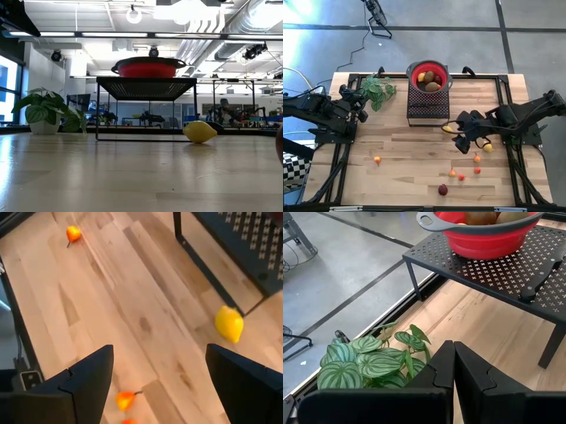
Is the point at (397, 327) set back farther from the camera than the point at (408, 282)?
no

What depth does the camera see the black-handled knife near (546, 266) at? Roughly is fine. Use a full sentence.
From the lens, the black-handled knife near (546, 266) is about 11 inches away.

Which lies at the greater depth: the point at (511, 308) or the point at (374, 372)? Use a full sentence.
Of the point at (511, 308) and the point at (374, 372), the one with the larger depth is the point at (511, 308).

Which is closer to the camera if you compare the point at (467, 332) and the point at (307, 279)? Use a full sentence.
Of the point at (467, 332) and the point at (307, 279), the shallower in depth is the point at (467, 332).

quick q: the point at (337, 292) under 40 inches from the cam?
no

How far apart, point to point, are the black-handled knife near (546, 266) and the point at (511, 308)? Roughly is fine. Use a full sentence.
As the crow flies, the black-handled knife near (546, 266) to the point at (511, 308) is 6 inches.

